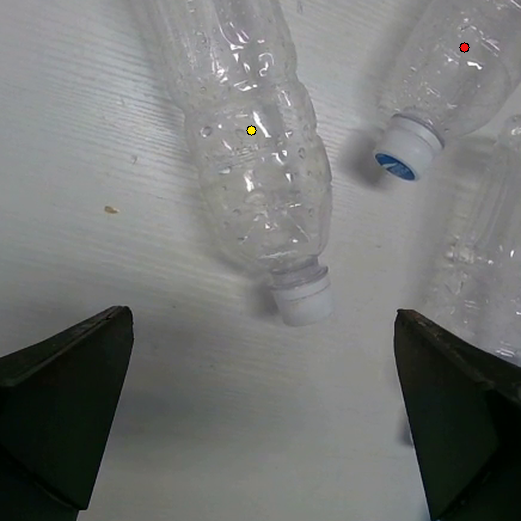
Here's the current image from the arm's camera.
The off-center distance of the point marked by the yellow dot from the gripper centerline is 7 mm left.
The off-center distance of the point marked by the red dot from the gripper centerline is 99 mm right.
